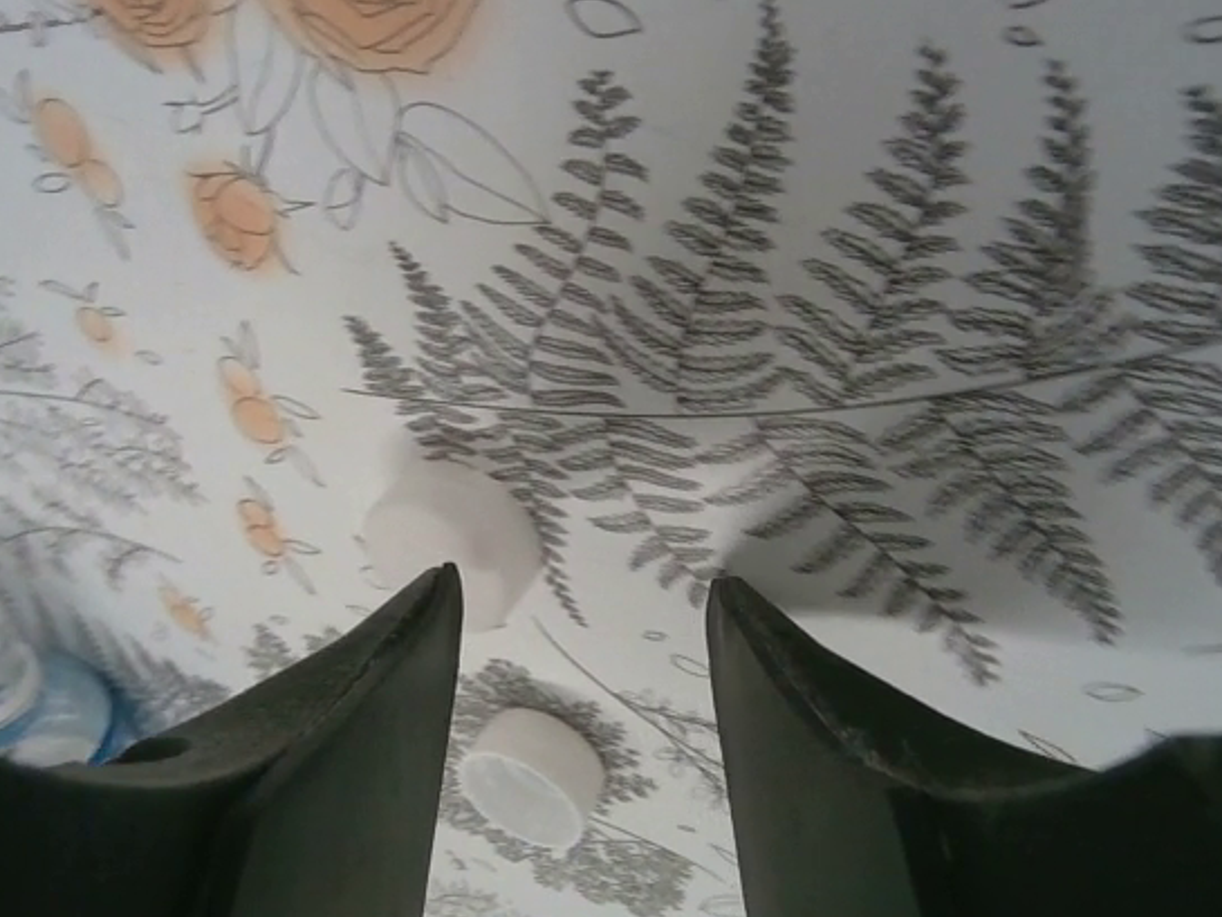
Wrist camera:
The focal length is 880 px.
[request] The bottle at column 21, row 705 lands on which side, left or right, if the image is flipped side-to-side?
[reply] right
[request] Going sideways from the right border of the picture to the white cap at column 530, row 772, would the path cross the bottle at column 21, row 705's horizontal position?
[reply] no
